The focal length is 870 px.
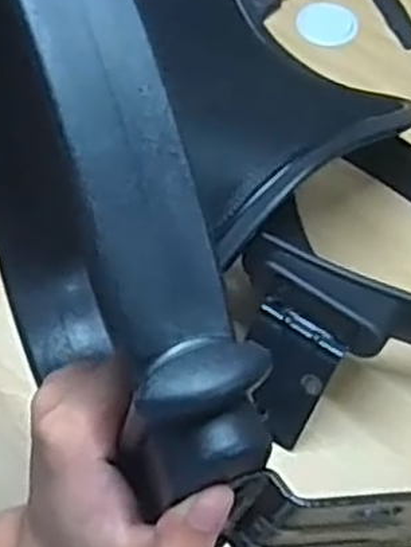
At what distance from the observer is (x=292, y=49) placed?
93.9 centimetres

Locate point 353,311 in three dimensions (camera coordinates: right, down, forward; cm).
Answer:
(10.9, 2.7, 63.8)

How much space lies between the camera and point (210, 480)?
27.4 centimetres

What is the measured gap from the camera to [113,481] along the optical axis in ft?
0.992

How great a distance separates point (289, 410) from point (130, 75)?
0.456 metres

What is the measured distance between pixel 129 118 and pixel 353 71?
0.705m

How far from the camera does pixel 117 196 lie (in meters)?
0.259

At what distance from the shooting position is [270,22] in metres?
0.960

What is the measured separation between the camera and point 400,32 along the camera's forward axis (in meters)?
0.957

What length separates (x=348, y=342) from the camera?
25.34 inches

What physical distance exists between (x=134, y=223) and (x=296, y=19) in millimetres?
765

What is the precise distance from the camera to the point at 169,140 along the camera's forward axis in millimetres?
264

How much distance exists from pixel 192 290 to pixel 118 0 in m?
0.093

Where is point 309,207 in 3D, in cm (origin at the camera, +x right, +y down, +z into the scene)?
(9.9, -6.3, 82.1)

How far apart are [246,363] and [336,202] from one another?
0.573 m

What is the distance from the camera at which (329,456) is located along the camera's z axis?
70.5 cm

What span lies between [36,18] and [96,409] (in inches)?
5.17

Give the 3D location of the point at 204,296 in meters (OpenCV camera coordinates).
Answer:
(0.000, 0.007, 0.274)
